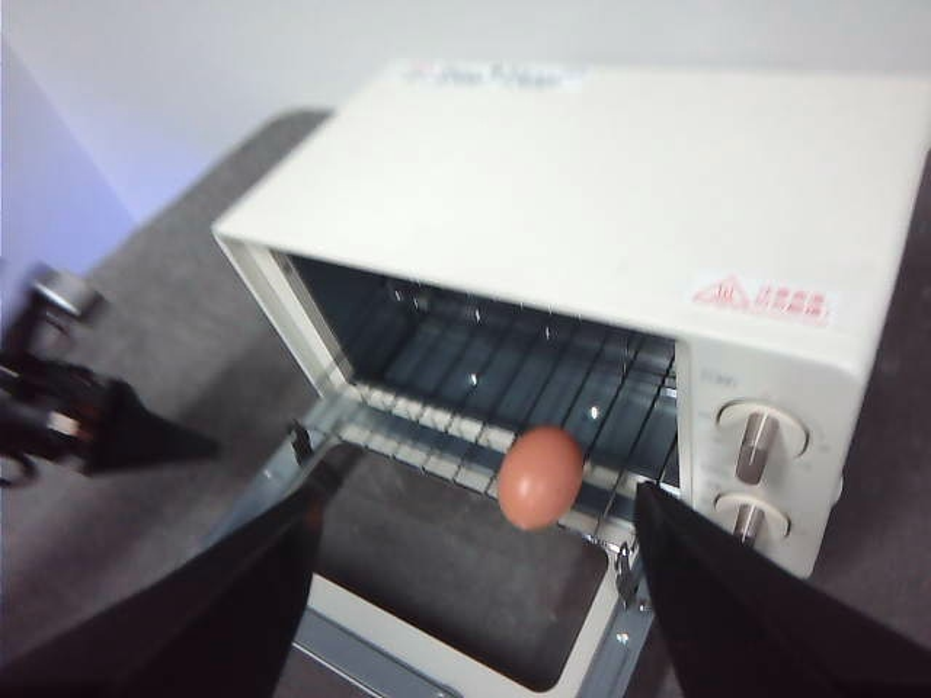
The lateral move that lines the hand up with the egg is 1.4 inches right.
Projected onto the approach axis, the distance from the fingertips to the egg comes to 8.2 inches.
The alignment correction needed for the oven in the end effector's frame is 2.9 inches right and 0.0 inches up.
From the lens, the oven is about 11.8 inches away.
